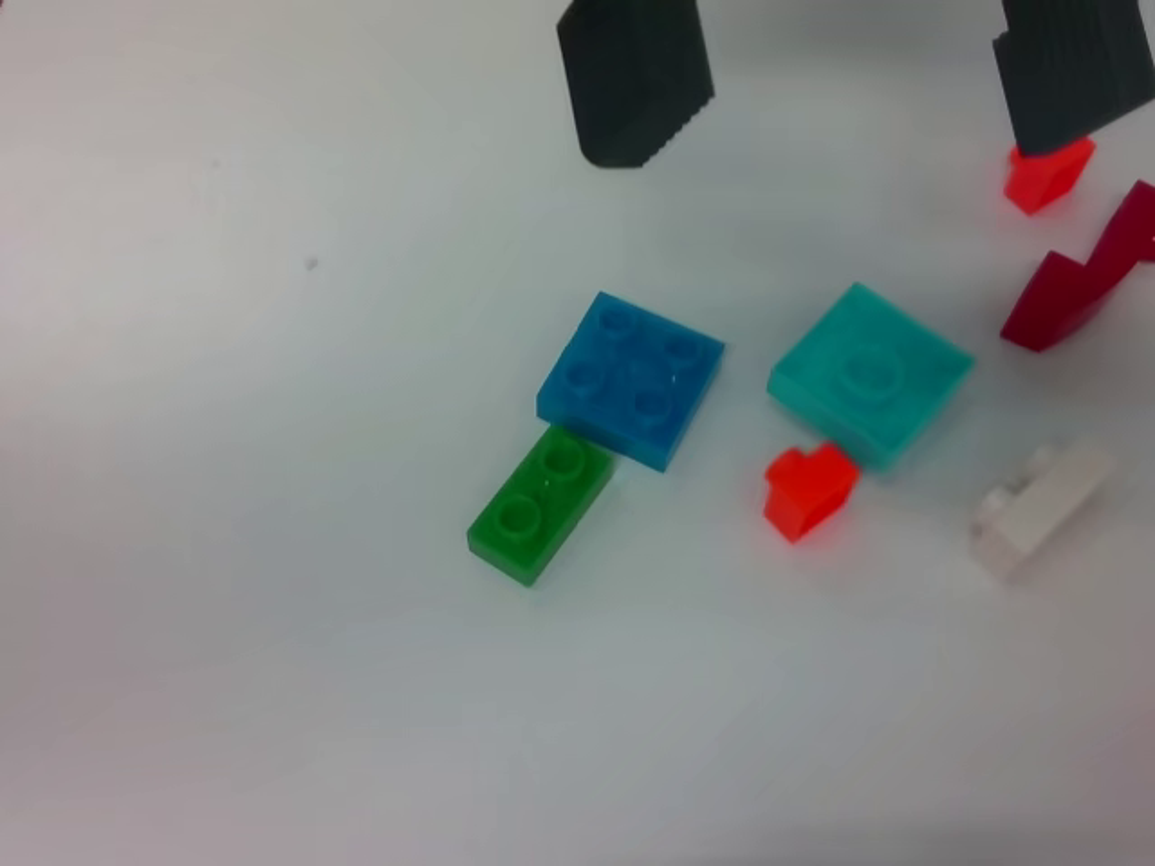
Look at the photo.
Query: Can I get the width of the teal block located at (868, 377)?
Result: ~3.2 centimeters
